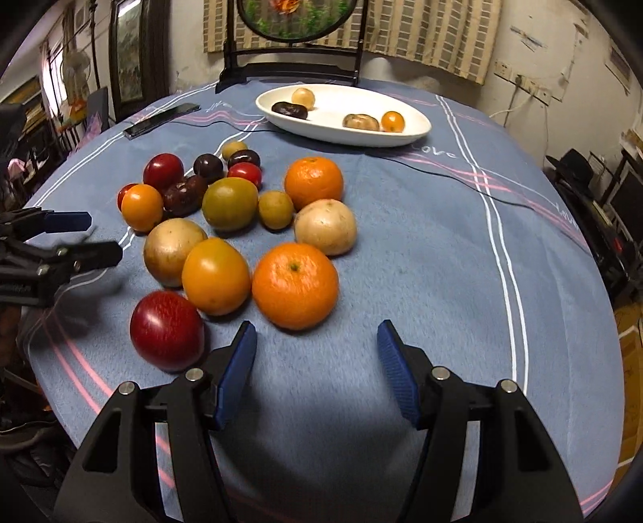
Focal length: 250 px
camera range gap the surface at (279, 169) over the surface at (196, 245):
10cm.
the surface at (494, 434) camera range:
5cm.
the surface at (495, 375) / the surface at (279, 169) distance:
25cm.
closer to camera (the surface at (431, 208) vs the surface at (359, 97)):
The surface at (431, 208).
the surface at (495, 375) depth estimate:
11cm.
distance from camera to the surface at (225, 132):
29cm.
